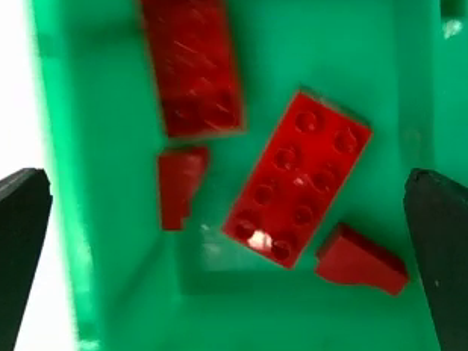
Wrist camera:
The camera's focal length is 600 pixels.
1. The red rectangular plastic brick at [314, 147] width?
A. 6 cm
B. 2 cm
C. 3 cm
C
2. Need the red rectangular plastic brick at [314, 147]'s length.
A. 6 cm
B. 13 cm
A
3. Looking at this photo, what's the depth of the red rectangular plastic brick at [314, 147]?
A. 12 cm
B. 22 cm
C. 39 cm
B
